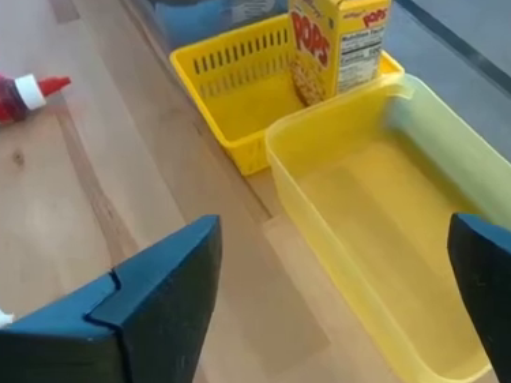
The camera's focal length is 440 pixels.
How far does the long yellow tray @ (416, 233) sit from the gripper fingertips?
About 223 mm.
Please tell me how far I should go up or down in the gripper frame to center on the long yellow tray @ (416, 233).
105 mm down.
